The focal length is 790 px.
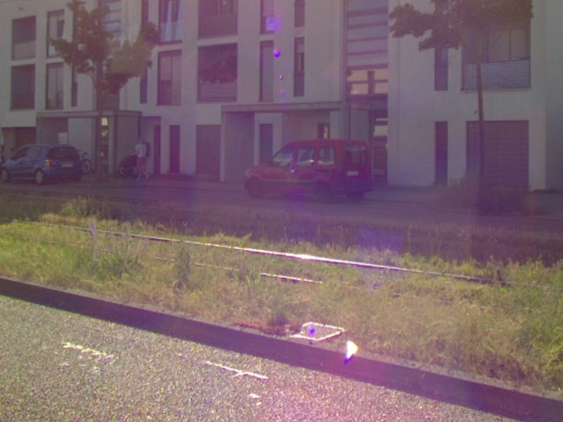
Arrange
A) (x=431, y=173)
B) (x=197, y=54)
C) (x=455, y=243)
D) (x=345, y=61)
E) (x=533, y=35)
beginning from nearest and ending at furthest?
(x=455, y=243) → (x=533, y=35) → (x=431, y=173) → (x=345, y=61) → (x=197, y=54)

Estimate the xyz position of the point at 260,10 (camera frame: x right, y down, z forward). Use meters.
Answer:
(-0.91, -8.26, 32.81)

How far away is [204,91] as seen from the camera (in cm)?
3524

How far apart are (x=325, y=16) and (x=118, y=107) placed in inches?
599

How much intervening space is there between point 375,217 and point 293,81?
50.4 feet

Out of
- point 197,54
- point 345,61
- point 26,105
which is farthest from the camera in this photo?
point 26,105

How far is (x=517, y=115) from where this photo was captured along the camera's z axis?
2587 cm

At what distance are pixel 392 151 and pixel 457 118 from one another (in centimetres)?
278

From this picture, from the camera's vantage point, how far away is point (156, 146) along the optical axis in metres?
39.3

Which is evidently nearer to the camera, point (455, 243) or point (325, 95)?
point (455, 243)

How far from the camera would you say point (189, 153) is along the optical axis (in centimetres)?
3592

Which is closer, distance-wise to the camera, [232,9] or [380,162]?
[380,162]

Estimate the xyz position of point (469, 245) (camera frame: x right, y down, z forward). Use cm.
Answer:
(283, 49, 1195)

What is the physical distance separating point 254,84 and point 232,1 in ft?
16.6

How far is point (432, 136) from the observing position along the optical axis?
27948mm

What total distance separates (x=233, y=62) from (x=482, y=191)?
1938cm

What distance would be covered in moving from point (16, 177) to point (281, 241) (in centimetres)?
2130

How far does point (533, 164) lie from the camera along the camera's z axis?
84.2 feet

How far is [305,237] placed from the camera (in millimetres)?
13024

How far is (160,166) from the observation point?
37.1 m

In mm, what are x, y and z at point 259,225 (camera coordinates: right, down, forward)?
(-404, 246, 14725)

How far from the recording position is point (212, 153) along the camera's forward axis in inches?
1387
